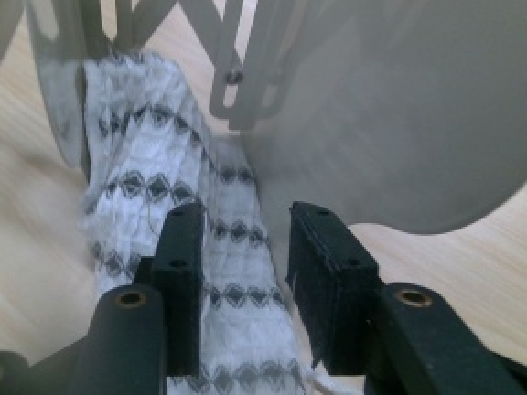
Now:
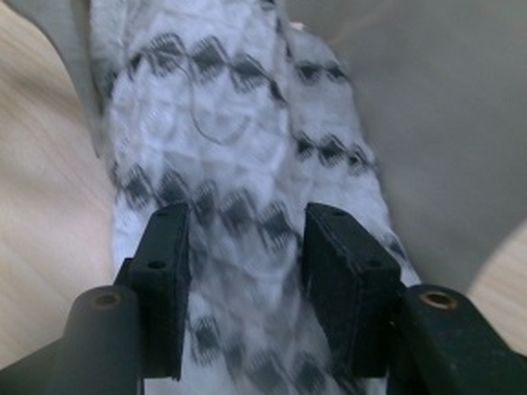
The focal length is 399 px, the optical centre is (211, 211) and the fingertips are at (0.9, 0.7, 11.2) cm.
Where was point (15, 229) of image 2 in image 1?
[16, 288]
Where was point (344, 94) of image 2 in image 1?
[250, 191]
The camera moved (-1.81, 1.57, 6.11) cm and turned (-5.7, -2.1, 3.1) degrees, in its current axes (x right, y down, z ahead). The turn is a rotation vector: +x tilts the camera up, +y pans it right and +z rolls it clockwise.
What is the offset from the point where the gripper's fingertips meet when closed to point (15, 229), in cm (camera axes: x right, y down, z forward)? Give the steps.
Same point in image 1: (16, 288)
Lens distortion: small
Without the rotation = (16, 288) rotated by (5.7, 2.1, -3.1) degrees = (40, 256)
Shift in y = 256 - 229 = 27 px
Pixels from centre = 256 - 211 = 45 px
Depth = (focal length × move down - pixels from centre × move ahead) / shift = (399 × 1.57 - 45 × 6.11) / 27 = (626.43 - 274.95) / 27 = 351.48 / 27 = 13.0 cm
Right of the camera = (x - centre x) × depth / focal length = (15 - 211) × 13.0 / 399 = -6.4 cm
Down from the camera = (y - centre y) × depth / focal length = (229 - 211) × 13.0 / 399 = 0.6 cm
From the fingertips = (right, down, depth) - fingertips = (-6.4, 0.6, 13.0) - (0.9, 0.7, 11.2) = (-7.3, -0.1, 1.8) cm
Would the fingertips close on that exact spot? no
